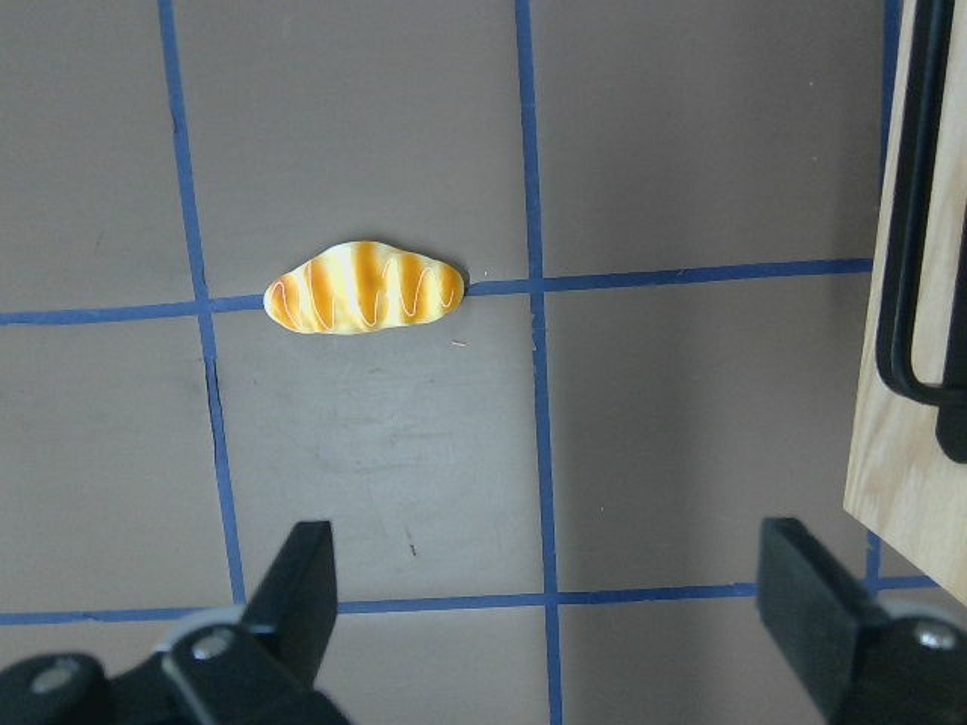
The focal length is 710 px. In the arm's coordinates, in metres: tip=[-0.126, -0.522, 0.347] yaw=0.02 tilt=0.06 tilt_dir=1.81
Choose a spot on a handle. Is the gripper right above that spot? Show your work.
Handle: at (922, 227)
Going straight down, the gripper lands at: (530, 342)
Gap right in the picture ≈ 0.136 m
Gap up in the picture ≈ 0.068 m
Picture right, in the arm's axes = (cos(yaw), sin(yaw)) = (cos(0.02), sin(0.02)) = (1.000, 0.020)
Picture up, in the arm's axes = (-sin(yaw), cos(yaw)) = (-0.020, 1.000)
Move = gap right * picture right + gap up * picture up = 0.136 * (1.000, 0.020) + 0.068 * (-0.020, 1.000) = (0.135, 0.071) m
Goal = tip + move = (-0.126, -0.522) + (0.135, 0.071) = (0.009, -0.451) m
Distance to move = sqrt(0.135^2 + 0.071^2) = 0.153 m
Lined up (within 0.02 m)? 0.153 >= 0.02, so no
